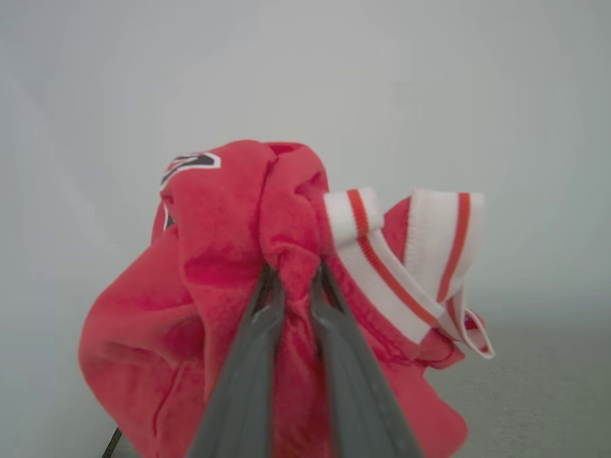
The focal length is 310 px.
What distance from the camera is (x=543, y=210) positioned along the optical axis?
46.8 cm

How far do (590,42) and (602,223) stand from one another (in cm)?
27.4

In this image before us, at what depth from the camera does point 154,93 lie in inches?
17.53

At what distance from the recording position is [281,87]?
41.6 centimetres

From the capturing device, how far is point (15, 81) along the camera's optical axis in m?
0.397

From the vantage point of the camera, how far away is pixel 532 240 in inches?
19.74

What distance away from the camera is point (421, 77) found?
1.263 ft

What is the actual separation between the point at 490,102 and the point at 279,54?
0.276 metres

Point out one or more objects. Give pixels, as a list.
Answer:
- garment [221, 254]

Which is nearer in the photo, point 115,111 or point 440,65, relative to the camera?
point 440,65

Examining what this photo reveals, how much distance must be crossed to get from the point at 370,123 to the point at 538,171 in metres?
0.246

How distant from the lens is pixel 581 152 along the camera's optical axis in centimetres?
40.9

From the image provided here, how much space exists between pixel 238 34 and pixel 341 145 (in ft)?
0.656

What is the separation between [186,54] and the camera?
40.6 cm

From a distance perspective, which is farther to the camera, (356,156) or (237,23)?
(356,156)

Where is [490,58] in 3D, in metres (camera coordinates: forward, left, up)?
(0.361, -0.220, 0.203)

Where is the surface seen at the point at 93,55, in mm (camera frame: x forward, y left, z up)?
(418, 303, 248)

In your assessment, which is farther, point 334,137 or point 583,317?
point 583,317
